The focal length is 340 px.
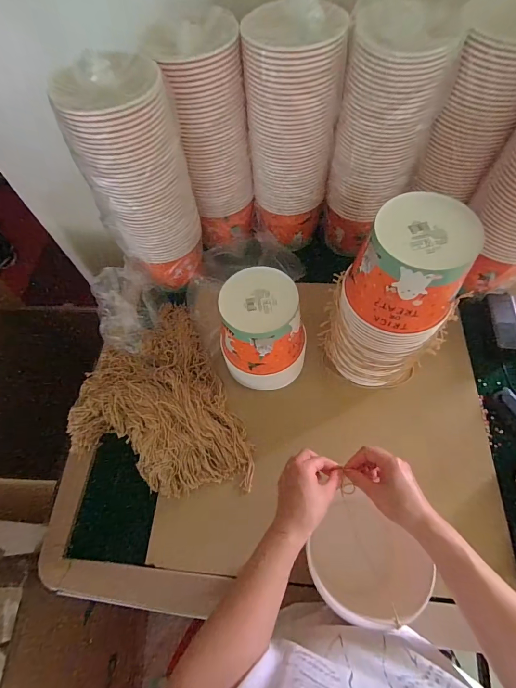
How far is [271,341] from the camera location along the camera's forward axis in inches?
21.57

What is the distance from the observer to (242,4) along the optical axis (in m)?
0.643

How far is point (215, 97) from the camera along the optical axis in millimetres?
560

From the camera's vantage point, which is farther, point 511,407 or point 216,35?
point 511,407

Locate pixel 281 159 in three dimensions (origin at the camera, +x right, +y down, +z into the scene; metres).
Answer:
(0.045, -0.348, 0.642)

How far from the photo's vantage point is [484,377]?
68.3cm

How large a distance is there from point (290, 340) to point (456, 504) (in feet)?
1.351

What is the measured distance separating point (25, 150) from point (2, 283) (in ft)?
1.357

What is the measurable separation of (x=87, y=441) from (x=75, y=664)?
57.3cm

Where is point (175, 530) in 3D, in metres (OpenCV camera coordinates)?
(-0.144, 0.326, 0.598)

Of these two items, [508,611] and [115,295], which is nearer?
[508,611]

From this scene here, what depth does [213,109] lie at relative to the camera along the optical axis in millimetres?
572

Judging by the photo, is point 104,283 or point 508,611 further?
point 104,283

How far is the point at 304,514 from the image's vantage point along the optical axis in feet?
1.331

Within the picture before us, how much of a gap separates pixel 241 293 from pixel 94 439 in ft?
1.336

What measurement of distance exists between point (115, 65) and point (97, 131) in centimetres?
10.8

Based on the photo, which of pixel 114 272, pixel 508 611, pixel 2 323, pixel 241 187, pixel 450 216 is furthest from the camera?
pixel 2 323

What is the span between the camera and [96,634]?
0.860 meters

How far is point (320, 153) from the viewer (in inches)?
25.70

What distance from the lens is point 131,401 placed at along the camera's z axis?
0.633m

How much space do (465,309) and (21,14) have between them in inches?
50.84

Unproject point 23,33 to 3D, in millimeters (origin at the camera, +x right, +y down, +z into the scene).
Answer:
(-608, -806, 887)

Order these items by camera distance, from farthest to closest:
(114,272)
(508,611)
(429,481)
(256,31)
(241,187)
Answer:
(114,272) → (241,187) → (429,481) → (256,31) → (508,611)
